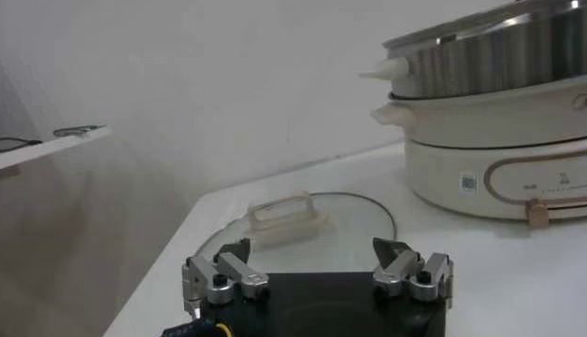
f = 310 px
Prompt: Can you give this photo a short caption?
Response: Gripper facing kitchen cookware on a white counter

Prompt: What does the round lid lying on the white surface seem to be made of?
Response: It seems to be made of clear glass with a pale plastic handle.

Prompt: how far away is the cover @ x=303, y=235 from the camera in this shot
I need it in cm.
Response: 43.2 cm

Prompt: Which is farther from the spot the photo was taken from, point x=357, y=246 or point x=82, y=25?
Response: point x=82, y=25

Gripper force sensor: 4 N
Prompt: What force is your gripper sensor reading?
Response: 4 N

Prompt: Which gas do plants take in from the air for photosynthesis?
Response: Carbon dioxide

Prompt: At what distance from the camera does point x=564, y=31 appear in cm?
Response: 25.0 cm

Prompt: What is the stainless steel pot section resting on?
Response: It is resting on top of the cream-coloured electric cooker.

